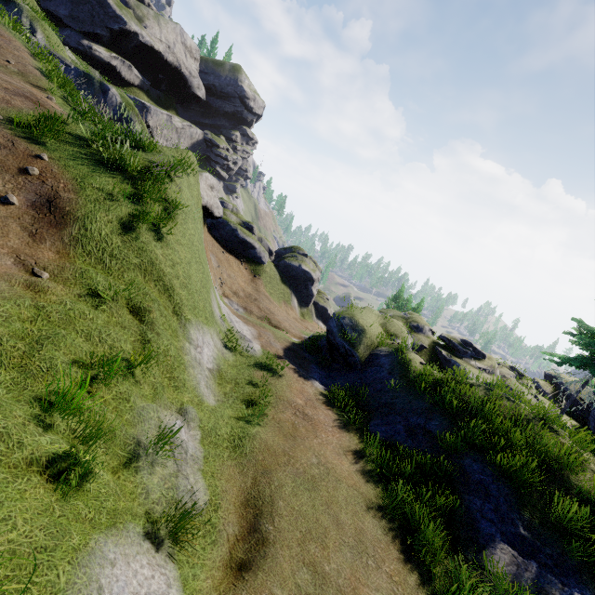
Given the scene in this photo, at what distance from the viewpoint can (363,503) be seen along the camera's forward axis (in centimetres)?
767

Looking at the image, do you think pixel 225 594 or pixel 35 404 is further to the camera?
pixel 225 594

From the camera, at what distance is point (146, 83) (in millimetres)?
48375

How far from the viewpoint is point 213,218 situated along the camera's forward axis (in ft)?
64.1

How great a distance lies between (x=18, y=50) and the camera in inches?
545

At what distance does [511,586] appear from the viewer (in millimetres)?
6316

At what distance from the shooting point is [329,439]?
970cm

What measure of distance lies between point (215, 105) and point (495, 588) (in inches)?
3011

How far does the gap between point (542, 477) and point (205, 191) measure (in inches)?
756

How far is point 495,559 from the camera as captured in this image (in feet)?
22.2

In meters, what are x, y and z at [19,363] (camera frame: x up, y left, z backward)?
(-1.01, 4.22, -4.52)

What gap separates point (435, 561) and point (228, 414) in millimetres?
6177

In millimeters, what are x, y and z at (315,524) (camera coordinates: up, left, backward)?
(-4984, -398, -6523)

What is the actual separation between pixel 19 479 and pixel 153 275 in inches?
223

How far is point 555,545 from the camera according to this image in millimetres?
6855

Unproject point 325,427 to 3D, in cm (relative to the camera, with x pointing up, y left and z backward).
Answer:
(-449, -98, -1029)

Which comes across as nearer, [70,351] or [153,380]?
[70,351]

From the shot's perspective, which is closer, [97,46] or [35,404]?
[35,404]

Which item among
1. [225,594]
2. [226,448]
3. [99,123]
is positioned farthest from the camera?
[99,123]

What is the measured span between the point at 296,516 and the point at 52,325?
6207 millimetres

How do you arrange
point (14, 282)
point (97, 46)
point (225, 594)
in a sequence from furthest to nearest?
point (97, 46), point (14, 282), point (225, 594)

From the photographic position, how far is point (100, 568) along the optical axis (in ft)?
11.8

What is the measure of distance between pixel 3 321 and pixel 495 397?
13684mm
